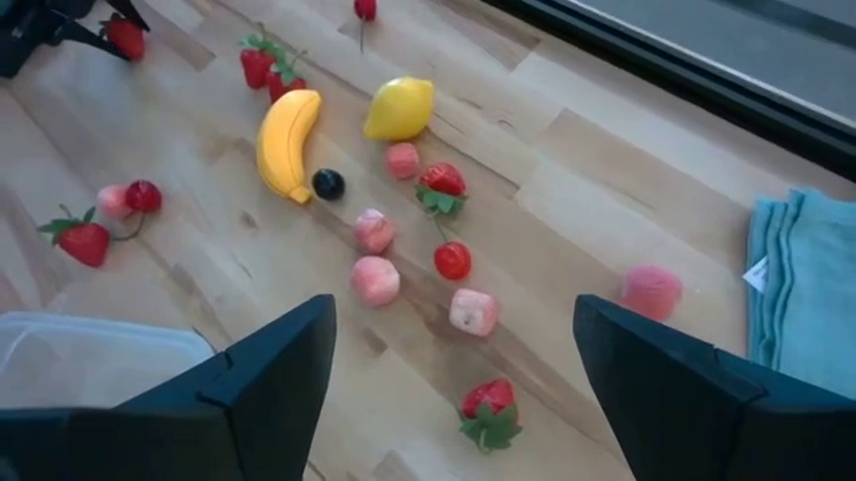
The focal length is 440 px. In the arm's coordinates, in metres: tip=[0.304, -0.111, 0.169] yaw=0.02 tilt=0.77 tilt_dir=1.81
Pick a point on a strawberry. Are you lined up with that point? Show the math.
Strawberry: at (488, 406)
Going straight down, the gripper lands at: (503, 374)
Offset right in the picture ≈ -0.007 m
Offset up in the picture ≈ -0.019 m
Picture right, in the arm's axes = (cos(yaw), sin(yaw)) = (cos(0.02), sin(0.02)) = (1.000, 0.020)
Picture up, in the arm's axes = (-sin(yaw), cos(yaw)) = (-0.020, 1.000)
Move = offset right * picture right + offset up * picture up = -0.007 * (1.000, 0.020) + (-0.019) * (-0.020, 1.000) = (-0.007, -0.019) m
New position = tip + move = (0.304, -0.111) + (-0.007, -0.019) = (0.297, -0.130) m
Distance to move = sqrt((-0.007)^2 + (-0.019)^2) = 0.02025 m
Lined up (within 0.02 m)? 0.02025 >= 0.02, so no
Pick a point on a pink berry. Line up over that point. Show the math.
Pink berry: at (474, 311)
Going straight down, the gripper lands at: (503, 374)
Offset right in the picture ≈ -0.013 m
Offset up in the picture ≈ 0.035 m
Picture right, in the arm's axes = (cos(yaw), sin(yaw)) = (cos(0.02), sin(0.02)) = (1.000, 0.020)
Picture up, in the arm's axes = (-sin(yaw), cos(yaw)) = (-0.020, 1.000)
Move = offset right * picture right + offset up * picture up = -0.013 * (1.000, 0.020) + 0.035 * (-0.020, 1.000) = (-0.014, 0.035) m
New position = tip + move = (0.304, -0.111) + (-0.014, 0.035) = (0.290, -0.076) m
Distance to move = sqrt((-0.014)^2 + 0.035^2) = 0.038 m
Lined up before the move (within 0.02 m)? 0.038 >= 0.02, so no
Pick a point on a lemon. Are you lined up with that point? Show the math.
Lemon: at (403, 102)
Going straight down, the gripper lands at: (503, 374)
Offset right in the picture ≈ -0.056 m
Offset up in the picture ≈ 0.186 m
Picture right, in the arm's axes = (cos(yaw), sin(yaw)) = (cos(0.02), sin(0.02)) = (1.000, 0.020)
Picture up, in the arm's axes = (-sin(yaw), cos(yaw)) = (-0.020, 1.000)
Move = offset right * picture right + offset up * picture up = -0.056 * (1.000, 0.020) + 0.186 * (-0.020, 1.000) = (-0.060, 0.185) m
New position = tip + move = (0.304, -0.111) + (-0.060, 0.185) = (0.244, 0.074) m
Distance to move = sqrt((-0.060)^2 + 0.185^2) = 0.194 m
Lined up (within 0.02 m)? 0.194 >= 0.02, so no
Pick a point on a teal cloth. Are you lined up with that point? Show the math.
Teal cloth: at (800, 227)
Going straight down, the gripper lands at: (503, 374)
Offset right in the picture ≈ 0.181 m
Offset up in the picture ≈ 0.079 m
Picture right, in the arm's axes = (cos(yaw), sin(yaw)) = (cos(0.02), sin(0.02)) = (1.000, 0.020)
Picture up, in the arm's axes = (-sin(yaw), cos(yaw)) = (-0.020, 1.000)
Move = offset right * picture right + offset up * picture up = 0.181 * (1.000, 0.020) + 0.079 * (-0.020, 1.000) = (0.179, 0.083) m
New position = tip + move = (0.304, -0.111) + (0.179, 0.083) = (0.483, -0.028) m
Distance to move = sqrt(0.179^2 + 0.083^2) = 0.197 m
Lined up (within 0.02 m)? 0.197 >= 0.02, so no
